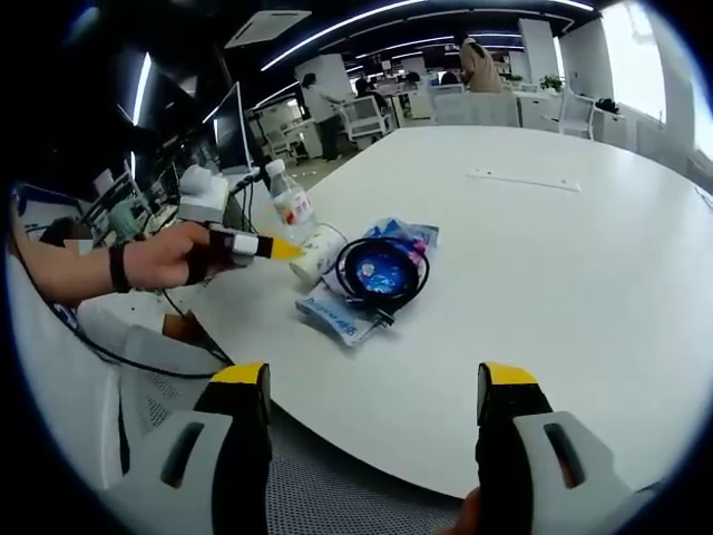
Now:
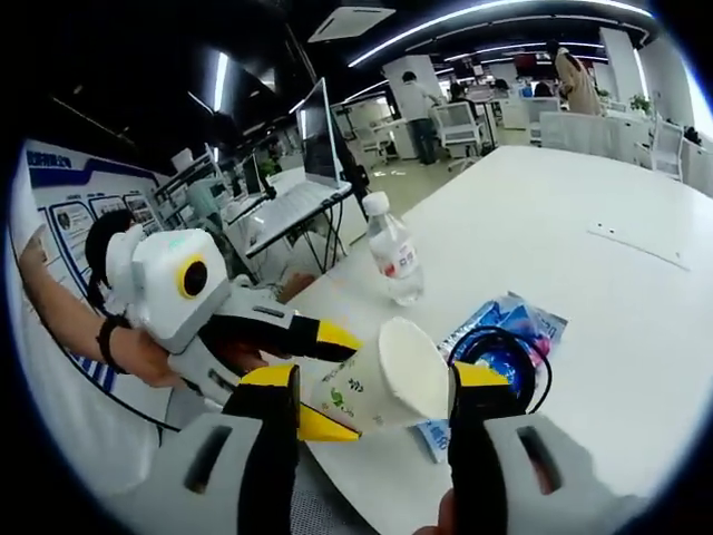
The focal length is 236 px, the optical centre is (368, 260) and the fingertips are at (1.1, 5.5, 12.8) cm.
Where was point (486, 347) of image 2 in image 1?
[364, 253]
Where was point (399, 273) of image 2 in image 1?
[297, 219]
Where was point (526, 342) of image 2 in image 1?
[402, 245]
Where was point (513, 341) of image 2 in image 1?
[385, 244]
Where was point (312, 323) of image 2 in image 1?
[232, 235]
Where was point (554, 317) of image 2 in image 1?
[426, 226]
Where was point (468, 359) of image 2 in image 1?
[351, 264]
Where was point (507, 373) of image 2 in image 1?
[393, 273]
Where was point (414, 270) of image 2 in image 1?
[310, 216]
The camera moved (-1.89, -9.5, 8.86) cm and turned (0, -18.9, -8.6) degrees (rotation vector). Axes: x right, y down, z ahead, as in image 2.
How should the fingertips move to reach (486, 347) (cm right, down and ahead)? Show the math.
Match in image 1: (364, 253)
Lens distortion: too large to triangulate
Depth by eye ≈ 21.1 cm
Right of the camera ≈ 12.2 cm
Down from the camera ≈ 8.9 cm
From the fingertips = (right, down, depth) − fingertips = (12.2, 8.9, 21.1) − (1.1, 5.5, 12.8) = (11.1, 3.4, 8.3) cm
Between the fingers? no
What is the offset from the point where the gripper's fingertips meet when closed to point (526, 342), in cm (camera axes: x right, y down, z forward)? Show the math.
Match in image 1: (402, 245)
Lens distortion: too large to triangulate
Depth by eye ≈ 20.4 cm
Right of the camera ≈ 17.3 cm
Down from the camera ≈ 8.9 cm
From the fingertips = (right, down, depth) − fingertips = (17.3, 8.9, 20.4) − (1.1, 5.5, 12.8) = (16.2, 3.4, 7.6) cm
Between the fingers? no
